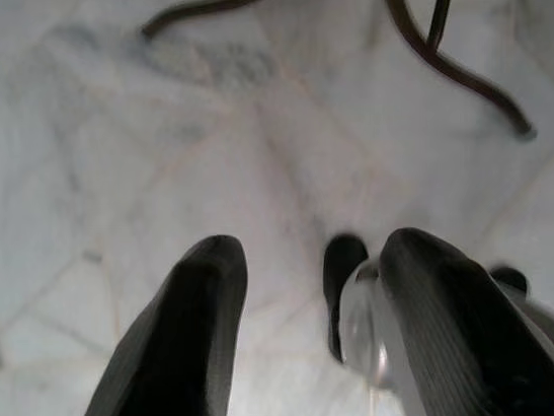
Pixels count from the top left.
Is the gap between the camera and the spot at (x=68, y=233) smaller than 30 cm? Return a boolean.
false
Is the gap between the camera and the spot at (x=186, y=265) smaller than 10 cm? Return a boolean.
true
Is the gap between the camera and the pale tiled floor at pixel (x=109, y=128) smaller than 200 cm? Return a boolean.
true
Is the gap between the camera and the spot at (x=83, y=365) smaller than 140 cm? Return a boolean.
true
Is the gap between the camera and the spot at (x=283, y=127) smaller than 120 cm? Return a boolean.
true
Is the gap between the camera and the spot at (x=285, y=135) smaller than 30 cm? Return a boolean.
false
